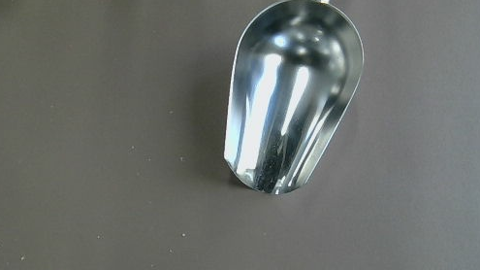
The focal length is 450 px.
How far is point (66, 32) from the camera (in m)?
0.40
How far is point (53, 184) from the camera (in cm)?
37.7
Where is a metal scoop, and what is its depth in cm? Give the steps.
Position in the image: (298, 56)
Endpoints: (234, 67), (355, 89)
Span in the image = √((355 - 234)² + (89 - 67)²) = 123 px
Physical span ≈ 9.4 cm
Distance from the camera = focal length × physical span / span in the image = 450 × 9.4 / 123 = 34.4 cm
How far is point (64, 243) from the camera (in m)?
0.37
